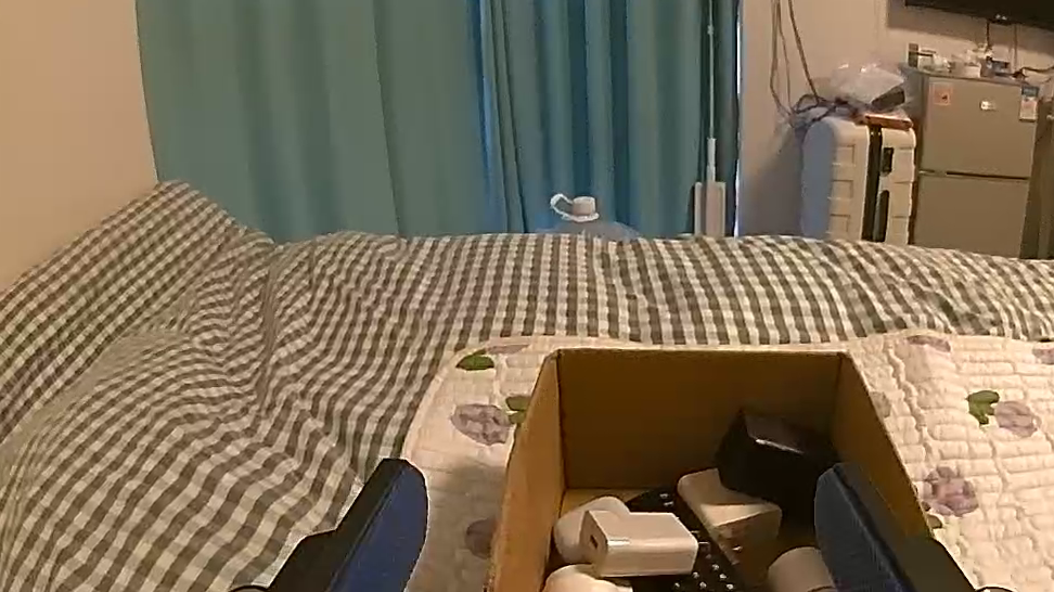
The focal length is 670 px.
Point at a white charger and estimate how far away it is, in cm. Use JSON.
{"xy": [643, 542], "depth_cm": 31.8}
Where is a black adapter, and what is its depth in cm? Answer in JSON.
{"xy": [768, 450], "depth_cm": 36.7}
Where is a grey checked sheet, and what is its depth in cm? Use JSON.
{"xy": [133, 423], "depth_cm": 35.6}
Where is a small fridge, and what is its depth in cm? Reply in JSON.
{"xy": [974, 164], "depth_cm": 178.5}
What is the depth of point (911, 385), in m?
0.480
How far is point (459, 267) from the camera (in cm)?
69.0
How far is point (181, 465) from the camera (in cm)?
32.9
